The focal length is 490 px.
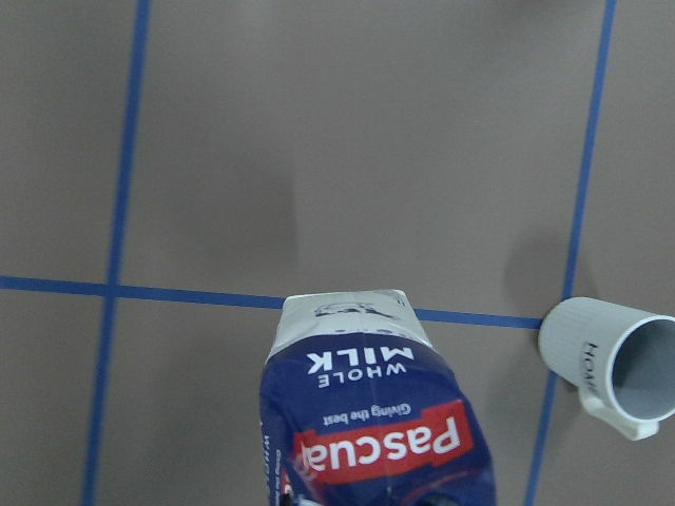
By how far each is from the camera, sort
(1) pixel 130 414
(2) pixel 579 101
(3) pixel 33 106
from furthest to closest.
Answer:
(2) pixel 579 101
(1) pixel 130 414
(3) pixel 33 106

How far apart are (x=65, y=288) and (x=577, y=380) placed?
41.8 centimetres

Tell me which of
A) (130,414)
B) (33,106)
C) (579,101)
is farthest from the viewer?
(579,101)

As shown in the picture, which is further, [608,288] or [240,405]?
[608,288]

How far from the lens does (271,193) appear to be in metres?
0.403

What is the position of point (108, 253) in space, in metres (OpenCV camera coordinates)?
(-0.181, -0.002, 0.386)

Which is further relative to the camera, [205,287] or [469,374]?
[469,374]

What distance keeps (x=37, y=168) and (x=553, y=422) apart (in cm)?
49.8

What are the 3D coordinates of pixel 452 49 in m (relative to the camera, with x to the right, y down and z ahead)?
(0.097, -0.175, 0.415)

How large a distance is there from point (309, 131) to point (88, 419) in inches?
11.61

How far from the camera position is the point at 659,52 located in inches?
17.65

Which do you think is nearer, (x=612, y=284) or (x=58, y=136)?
(x=58, y=136)

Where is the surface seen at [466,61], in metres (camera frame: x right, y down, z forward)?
(0.110, -0.166, 0.419)

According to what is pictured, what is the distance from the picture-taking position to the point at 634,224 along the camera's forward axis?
46.1 centimetres

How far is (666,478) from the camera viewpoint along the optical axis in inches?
19.57

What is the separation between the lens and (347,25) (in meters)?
0.400

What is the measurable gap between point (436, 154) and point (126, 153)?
252 millimetres

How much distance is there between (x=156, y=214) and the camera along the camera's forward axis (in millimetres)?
389

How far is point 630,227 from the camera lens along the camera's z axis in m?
0.461

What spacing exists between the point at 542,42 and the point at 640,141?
0.133 metres

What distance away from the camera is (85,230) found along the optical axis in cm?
38.2

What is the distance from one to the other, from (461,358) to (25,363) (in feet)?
1.189

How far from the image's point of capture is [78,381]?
39.2 centimetres
